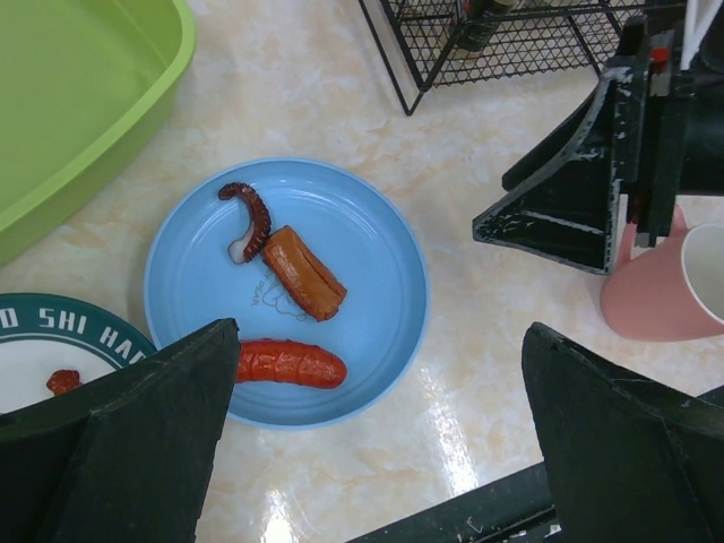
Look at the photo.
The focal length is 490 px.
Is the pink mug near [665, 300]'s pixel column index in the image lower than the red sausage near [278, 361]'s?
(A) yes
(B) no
B
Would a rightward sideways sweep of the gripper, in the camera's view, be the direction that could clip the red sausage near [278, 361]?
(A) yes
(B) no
B
